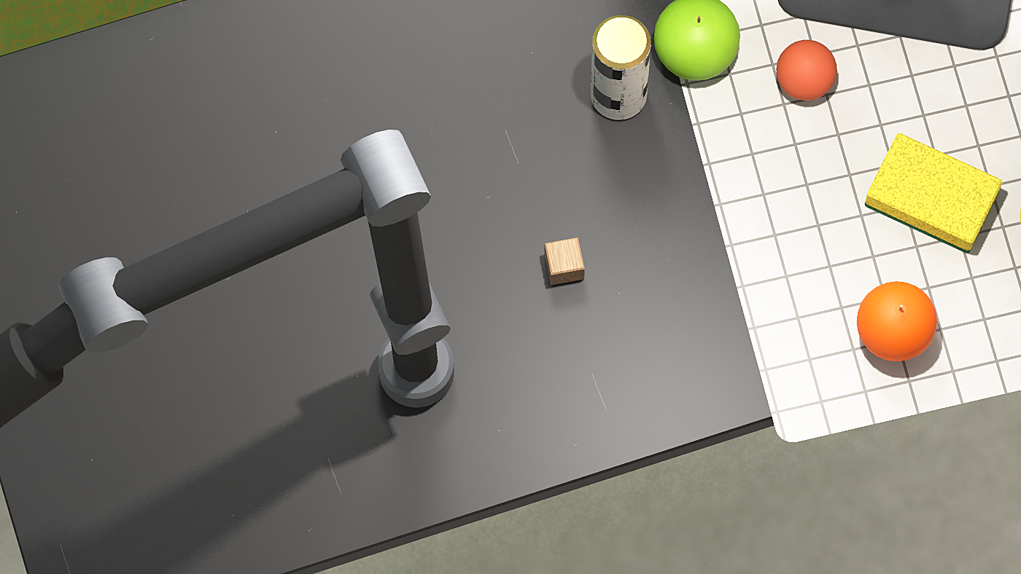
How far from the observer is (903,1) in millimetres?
3313

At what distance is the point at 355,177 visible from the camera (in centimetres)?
270.3

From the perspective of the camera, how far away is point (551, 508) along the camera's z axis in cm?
399.0

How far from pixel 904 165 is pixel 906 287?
13.1 centimetres

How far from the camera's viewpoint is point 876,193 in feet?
10.588

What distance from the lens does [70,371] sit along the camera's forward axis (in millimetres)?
3211

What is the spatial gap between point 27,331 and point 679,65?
76.7cm

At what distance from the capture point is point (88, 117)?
129.62 inches

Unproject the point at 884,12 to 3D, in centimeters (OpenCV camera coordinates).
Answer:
(35.4, -26.0, 330.9)

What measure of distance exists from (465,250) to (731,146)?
0.881ft

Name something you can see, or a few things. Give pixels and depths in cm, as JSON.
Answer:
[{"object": "block", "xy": [564, 261], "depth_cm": 320.9}, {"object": "ball", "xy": [806, 70], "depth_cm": 324.3}]

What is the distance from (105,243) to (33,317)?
97 millimetres

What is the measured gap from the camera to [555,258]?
3.210 meters

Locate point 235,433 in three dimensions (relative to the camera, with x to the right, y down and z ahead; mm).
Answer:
(-251, 134, 3191)

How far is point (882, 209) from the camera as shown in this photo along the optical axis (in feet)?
10.637
